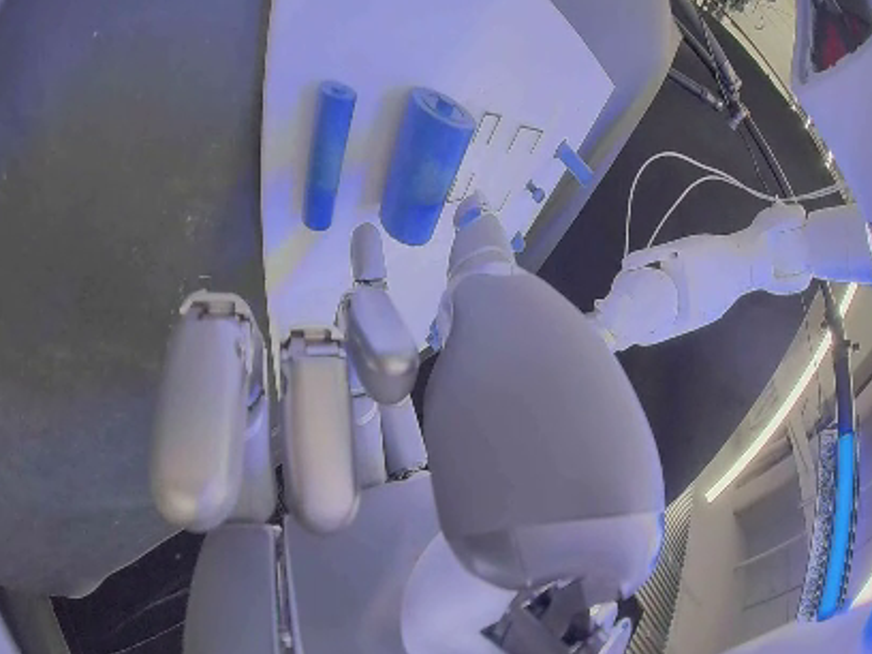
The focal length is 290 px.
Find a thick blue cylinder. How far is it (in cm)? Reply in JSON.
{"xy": [432, 137], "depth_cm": 11.5}
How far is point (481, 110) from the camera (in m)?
0.161
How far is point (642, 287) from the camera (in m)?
0.336
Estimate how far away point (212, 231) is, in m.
0.097
